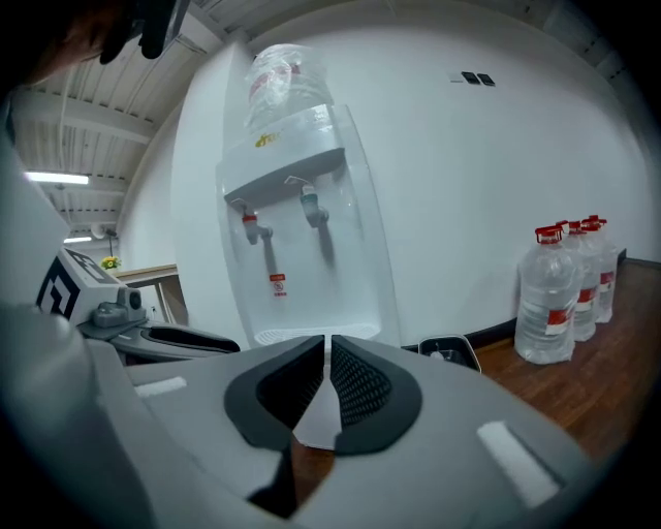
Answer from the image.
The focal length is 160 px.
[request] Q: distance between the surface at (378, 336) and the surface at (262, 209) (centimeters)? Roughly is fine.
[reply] about 29 cm
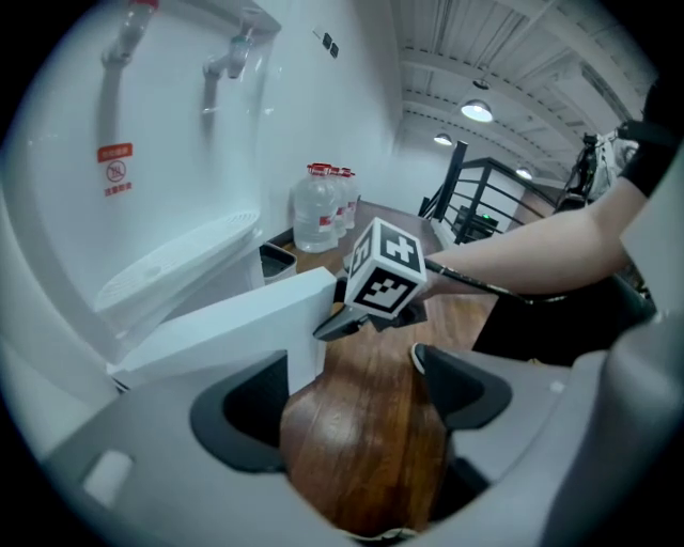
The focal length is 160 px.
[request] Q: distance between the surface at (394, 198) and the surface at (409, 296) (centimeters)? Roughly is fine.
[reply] about 466 cm
